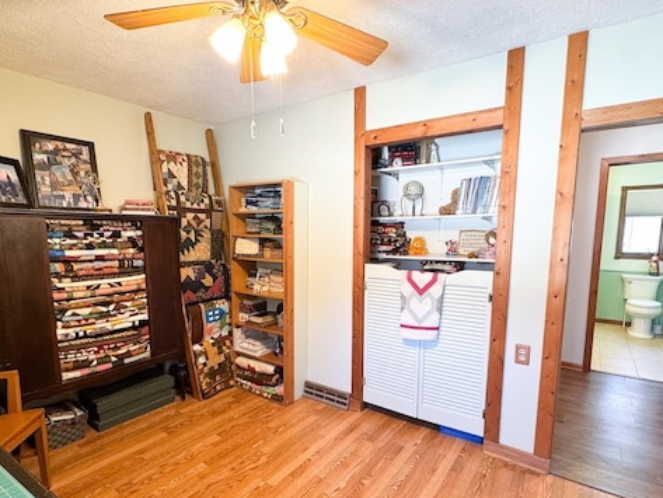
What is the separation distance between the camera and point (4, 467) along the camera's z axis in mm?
932

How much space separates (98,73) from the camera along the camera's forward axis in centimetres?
248

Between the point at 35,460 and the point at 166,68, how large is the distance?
259cm

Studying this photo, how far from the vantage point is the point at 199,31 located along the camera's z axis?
196 cm

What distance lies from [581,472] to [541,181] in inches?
68.1

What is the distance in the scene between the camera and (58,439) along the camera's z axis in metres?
2.23

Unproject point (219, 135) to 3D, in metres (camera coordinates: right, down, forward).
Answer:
(-1.10, -1.08, 3.63)

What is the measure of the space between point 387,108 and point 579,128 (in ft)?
3.84

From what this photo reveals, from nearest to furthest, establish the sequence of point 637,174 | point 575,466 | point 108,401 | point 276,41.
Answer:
point 276,41, point 575,466, point 108,401, point 637,174

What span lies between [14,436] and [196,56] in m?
2.23

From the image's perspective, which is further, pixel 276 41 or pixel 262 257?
pixel 262 257

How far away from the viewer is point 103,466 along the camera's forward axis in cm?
205

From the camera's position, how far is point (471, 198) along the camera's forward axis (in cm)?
251

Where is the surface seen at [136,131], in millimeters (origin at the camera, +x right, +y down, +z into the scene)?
(-1611, -948, 3071)

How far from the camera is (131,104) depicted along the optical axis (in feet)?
9.99

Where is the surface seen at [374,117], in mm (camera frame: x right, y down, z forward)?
(307, -917, 2673)

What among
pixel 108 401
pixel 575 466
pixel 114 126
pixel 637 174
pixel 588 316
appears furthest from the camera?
pixel 637 174

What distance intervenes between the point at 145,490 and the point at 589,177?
444 centimetres

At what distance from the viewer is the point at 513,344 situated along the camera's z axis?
2178 millimetres

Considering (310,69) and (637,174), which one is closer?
(310,69)

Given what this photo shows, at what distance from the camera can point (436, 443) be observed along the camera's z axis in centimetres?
233

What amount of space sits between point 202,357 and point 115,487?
3.88 ft

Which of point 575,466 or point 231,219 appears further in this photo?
point 231,219
